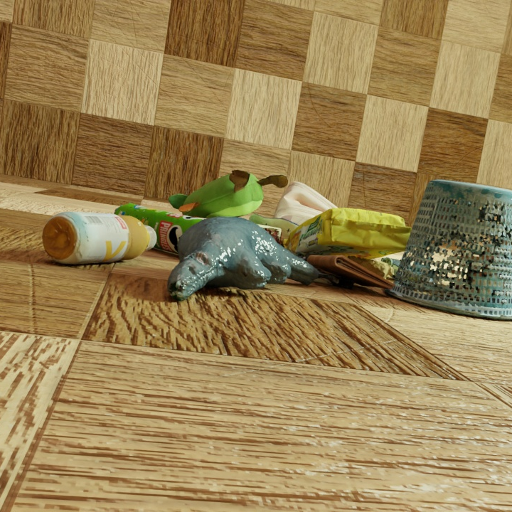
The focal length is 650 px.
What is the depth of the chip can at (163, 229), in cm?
112.4
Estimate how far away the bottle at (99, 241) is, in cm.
89.7
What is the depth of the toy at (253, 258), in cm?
87.3
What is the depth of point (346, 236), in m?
1.163
